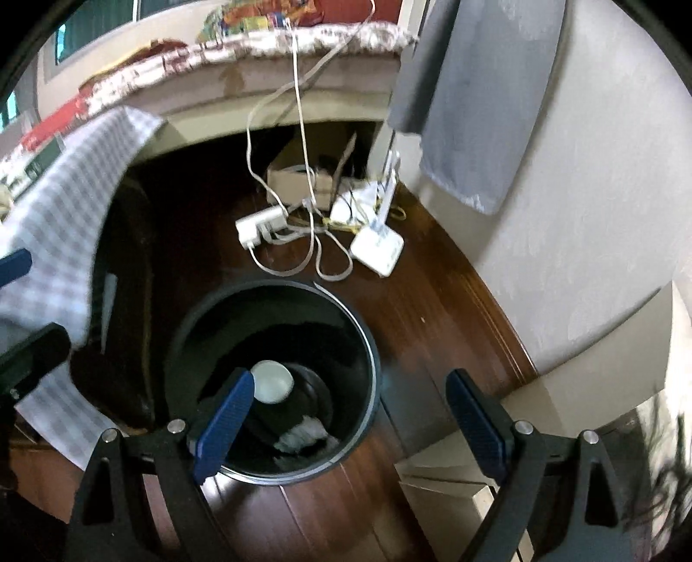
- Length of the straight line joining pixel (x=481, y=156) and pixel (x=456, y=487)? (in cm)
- 40.3 cm.
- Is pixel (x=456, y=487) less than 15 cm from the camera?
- Nope.
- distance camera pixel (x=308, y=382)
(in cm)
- 48.7 cm.
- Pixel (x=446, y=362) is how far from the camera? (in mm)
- 554 mm.
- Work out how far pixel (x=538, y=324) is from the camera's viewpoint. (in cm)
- 46.0 cm.
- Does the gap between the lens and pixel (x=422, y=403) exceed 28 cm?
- Yep.
